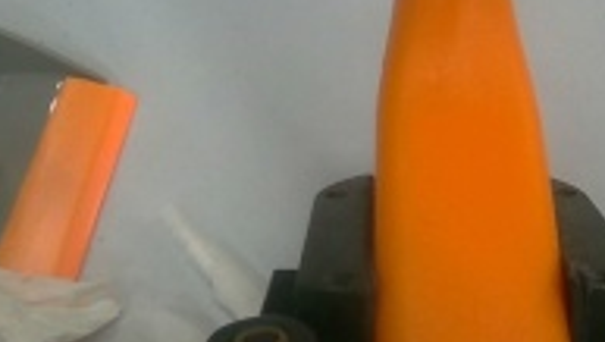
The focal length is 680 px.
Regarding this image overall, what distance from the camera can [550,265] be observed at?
3.24 inches

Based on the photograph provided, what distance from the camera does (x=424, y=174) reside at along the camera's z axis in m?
0.09

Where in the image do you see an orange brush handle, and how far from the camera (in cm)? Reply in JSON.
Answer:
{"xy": [471, 290], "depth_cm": 8.1}

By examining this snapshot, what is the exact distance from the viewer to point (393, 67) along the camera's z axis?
10.7 centimetres

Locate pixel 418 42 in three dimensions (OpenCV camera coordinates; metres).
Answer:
(0.018, -0.020, 0.105)

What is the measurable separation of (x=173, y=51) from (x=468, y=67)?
0.322 ft

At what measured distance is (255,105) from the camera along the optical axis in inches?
6.68

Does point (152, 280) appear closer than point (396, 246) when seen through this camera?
No

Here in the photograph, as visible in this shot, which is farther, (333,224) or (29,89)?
(29,89)

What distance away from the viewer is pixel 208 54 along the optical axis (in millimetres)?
177

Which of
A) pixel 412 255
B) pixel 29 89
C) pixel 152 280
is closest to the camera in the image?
pixel 412 255

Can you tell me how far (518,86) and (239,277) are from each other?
0.260 ft

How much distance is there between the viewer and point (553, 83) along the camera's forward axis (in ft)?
0.53

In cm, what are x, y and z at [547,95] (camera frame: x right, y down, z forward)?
(6.0, -1.9, 16.2)

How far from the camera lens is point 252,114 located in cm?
16.9

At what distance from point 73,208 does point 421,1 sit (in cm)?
9.8

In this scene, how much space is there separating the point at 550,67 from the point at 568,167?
0.03 metres

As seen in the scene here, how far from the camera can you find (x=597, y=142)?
0.15m
